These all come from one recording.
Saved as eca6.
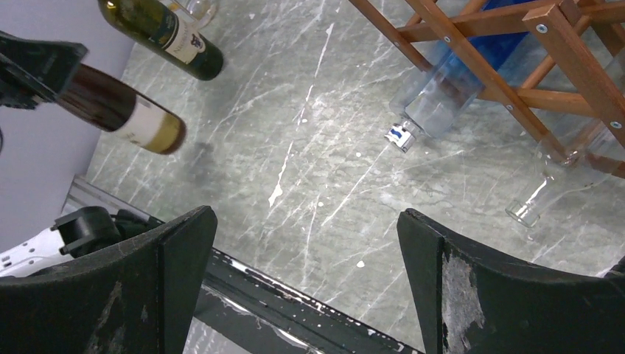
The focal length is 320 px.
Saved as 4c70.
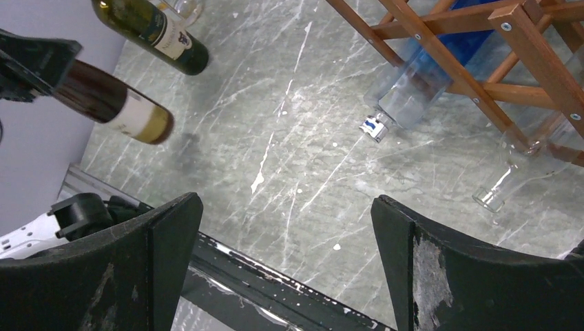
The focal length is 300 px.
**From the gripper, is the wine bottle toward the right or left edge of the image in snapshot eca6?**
Left

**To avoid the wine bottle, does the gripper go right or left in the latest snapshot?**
Right

